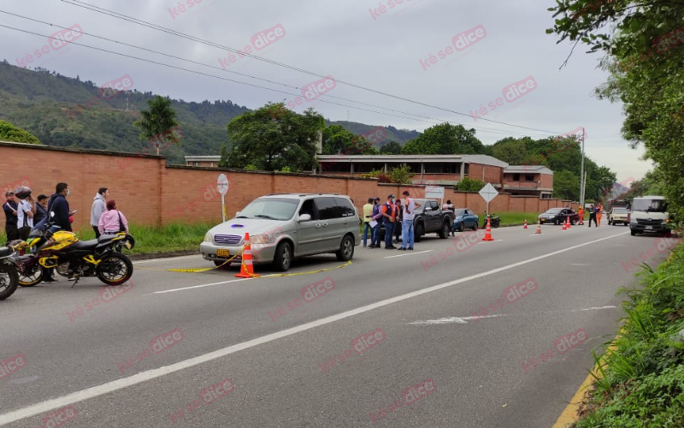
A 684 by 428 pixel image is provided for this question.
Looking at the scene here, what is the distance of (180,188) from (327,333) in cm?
1461

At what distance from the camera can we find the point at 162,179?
18844 millimetres

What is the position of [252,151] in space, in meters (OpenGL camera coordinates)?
(-10.21, 7.09, -60.84)

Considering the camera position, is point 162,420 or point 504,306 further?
point 504,306

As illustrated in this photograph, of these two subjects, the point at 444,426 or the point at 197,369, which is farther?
the point at 197,369

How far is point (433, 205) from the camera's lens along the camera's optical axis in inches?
923

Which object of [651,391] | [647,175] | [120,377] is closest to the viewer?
[651,391]

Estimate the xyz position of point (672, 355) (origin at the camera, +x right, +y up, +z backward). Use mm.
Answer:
(2537, -1086, -4086)

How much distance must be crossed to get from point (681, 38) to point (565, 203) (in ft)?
248

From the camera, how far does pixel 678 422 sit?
10.4 ft

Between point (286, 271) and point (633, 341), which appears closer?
point (633, 341)

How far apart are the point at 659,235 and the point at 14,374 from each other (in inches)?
1249

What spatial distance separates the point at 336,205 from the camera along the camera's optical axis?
1417cm

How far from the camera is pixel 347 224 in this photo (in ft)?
47.2

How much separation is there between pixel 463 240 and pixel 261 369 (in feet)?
62.0

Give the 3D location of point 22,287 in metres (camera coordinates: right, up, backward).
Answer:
(-5.42, -1.24, -9.03)

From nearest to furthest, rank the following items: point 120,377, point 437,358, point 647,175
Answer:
point 120,377, point 437,358, point 647,175

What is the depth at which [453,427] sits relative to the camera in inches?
153

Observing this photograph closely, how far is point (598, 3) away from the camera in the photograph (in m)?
5.60

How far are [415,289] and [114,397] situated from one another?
628 cm

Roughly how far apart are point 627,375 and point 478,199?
148 feet

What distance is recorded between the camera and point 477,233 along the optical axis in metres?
28.6

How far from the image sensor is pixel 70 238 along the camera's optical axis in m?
9.18
